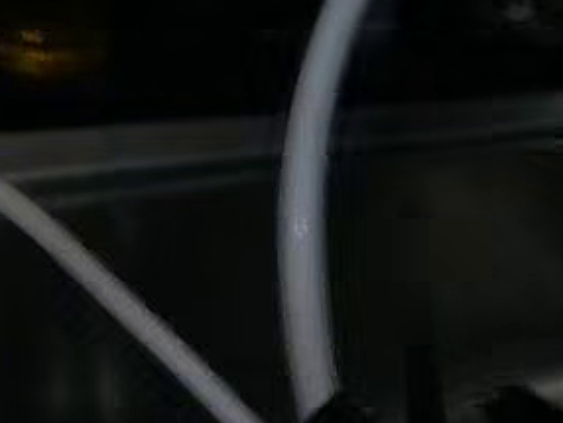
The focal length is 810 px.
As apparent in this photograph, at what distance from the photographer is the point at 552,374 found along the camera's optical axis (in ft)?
1.570

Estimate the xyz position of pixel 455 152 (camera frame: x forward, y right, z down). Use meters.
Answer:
(0.363, 0.079, -0.027)

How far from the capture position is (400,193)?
0.361 metres

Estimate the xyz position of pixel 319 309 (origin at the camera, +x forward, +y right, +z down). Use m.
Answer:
(0.212, 0.010, 0.026)

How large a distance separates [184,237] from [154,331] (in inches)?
2.66

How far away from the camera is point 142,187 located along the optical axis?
315mm

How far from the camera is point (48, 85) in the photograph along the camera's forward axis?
12.58 inches

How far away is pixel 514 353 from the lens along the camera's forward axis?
0.466 meters

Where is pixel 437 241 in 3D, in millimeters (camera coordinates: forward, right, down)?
(387, 76, 14)

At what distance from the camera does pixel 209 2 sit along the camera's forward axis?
36.7cm

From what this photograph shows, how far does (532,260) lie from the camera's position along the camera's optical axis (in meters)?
0.427

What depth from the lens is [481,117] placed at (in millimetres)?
372

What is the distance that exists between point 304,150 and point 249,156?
114 millimetres

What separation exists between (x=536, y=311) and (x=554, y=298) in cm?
1.3

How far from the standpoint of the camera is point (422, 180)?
0.363 meters
